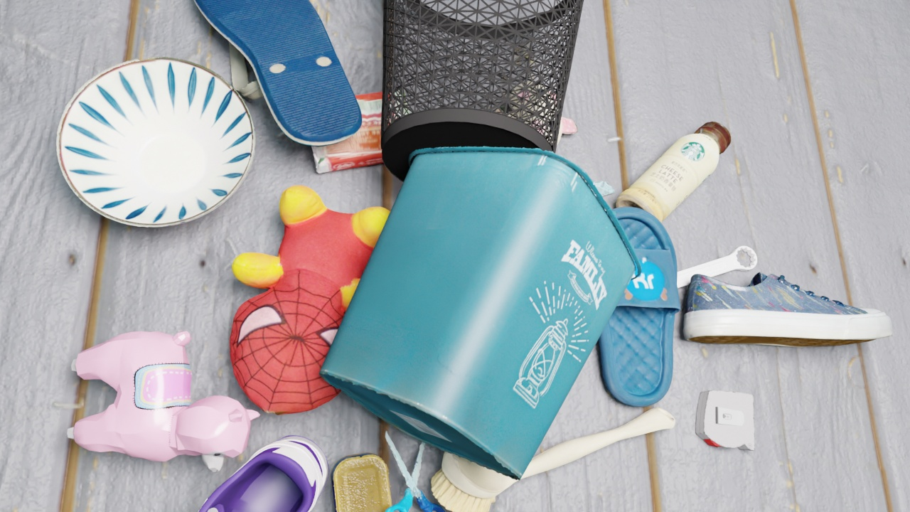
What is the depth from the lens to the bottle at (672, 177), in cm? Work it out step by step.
Edge pixels: (640, 208), (724, 127)
Real size parallel to the image plane ≈ 13.7 cm
Size in pixels = √((724 - 640)² + (208 - 127)²) = 117 px
Focal length ≈ 650 px
Distance = focal length · real size / size in pixels = 650 · 13.7 / 117 = 76.1 cm
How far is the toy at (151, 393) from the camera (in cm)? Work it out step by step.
Edge pixels: (68, 428), (250, 427)
Real size parallel to the image plane ≈ 16.0 cm
Size in pixels = √((250 - 68)² + (428 - 427)²) = 182 px
Distance = focal length · real size / size in pixels = 650 · 16.0 / 182 = 57.1 cm
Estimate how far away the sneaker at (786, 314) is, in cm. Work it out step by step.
Edge pixels: (684, 311), (890, 319)
Real size parallel to the image plane ≈ 22.8 cm
Size in pixels = √((890 - 684)² + (319 - 311)²) = 206 px
Distance = focal length · real size / size in pixels = 650 · 22.8 / 206 = 71.9 cm
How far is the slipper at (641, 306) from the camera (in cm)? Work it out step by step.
Edge pixels: (651, 214), (630, 406)
Real size parallel to the image plane ≈ 20.4 cm
Size in pixels = √((651 - 630)² + (406 - 214)²) = 193 px
Distance = focal length · real size / size in pixels = 650 · 20.4 / 193 = 68.7 cm
